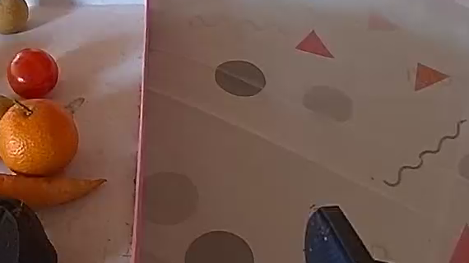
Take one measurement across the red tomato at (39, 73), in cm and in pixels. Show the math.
Physical size ≈ 3.1 cm
Opposite edges: (6, 73), (59, 73)
Apparent size = 59 - 6 = 53 px
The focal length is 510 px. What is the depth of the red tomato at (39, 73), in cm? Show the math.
Distance = focal length · physical size / apparent size = 510 · 3.1 / 53 = 29.8 cm
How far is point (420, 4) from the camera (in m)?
0.350
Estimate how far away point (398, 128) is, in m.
0.279
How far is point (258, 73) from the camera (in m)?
0.308
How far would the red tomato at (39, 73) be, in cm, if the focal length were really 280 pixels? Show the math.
Distance = focal length · physical size / apparent size = 280 · 3.1 / 53 = 16.4 cm
